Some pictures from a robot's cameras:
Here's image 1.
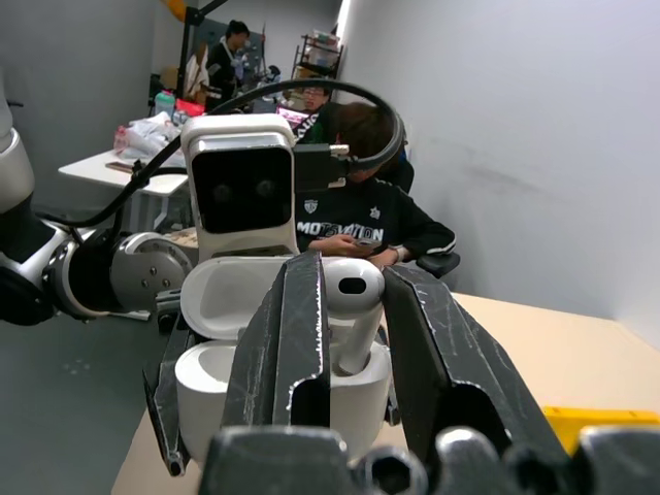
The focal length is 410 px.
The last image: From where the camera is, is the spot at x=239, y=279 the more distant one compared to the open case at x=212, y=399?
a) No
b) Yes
b) Yes
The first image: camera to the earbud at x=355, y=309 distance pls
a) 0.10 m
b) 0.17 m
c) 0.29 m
a) 0.10 m
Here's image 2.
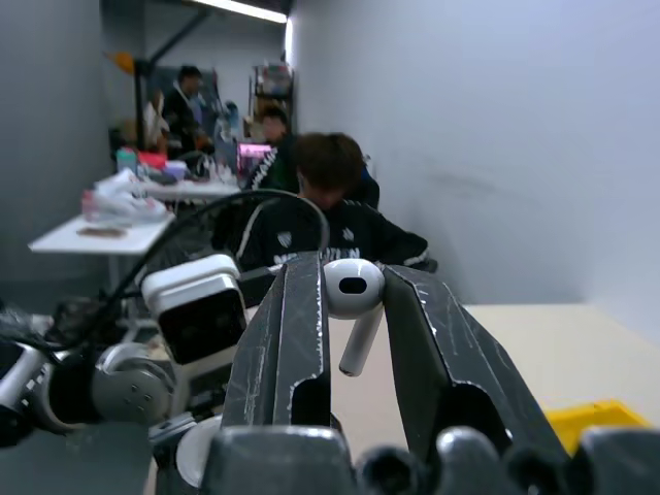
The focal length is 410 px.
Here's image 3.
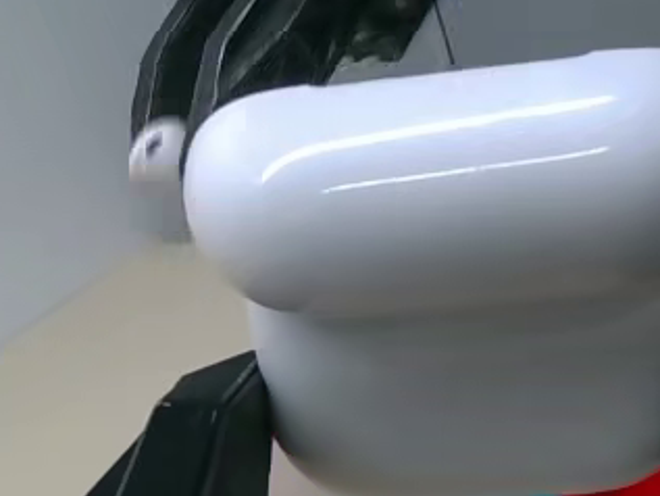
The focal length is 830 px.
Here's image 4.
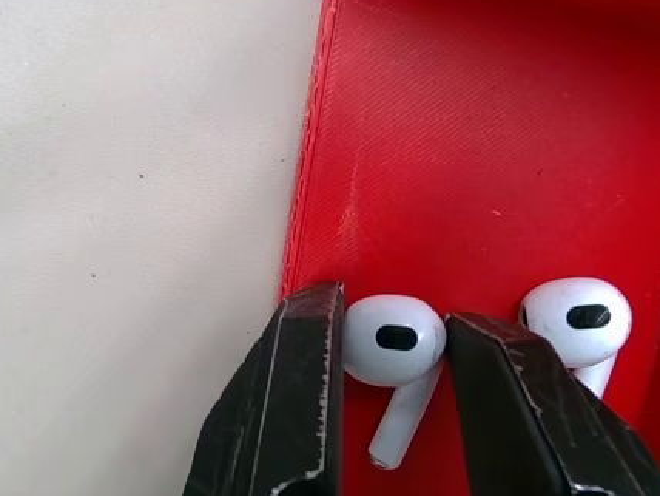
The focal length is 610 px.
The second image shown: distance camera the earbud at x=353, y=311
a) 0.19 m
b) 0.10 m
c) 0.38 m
b) 0.10 m
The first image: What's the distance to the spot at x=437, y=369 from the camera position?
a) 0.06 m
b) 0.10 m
a) 0.06 m
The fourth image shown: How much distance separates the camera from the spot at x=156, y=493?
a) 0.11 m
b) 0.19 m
a) 0.11 m
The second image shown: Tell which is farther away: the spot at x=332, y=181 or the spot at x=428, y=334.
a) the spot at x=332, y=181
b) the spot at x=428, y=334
a) the spot at x=332, y=181
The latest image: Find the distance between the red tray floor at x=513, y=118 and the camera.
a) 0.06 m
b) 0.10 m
b) 0.10 m
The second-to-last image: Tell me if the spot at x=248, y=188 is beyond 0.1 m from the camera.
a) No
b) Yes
a) No
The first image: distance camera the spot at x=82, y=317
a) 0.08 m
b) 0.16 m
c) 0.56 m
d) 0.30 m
d) 0.30 m
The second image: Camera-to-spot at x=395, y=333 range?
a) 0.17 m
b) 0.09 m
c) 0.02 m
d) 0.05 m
b) 0.09 m
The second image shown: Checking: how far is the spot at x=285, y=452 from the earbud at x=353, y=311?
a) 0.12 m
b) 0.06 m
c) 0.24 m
b) 0.06 m
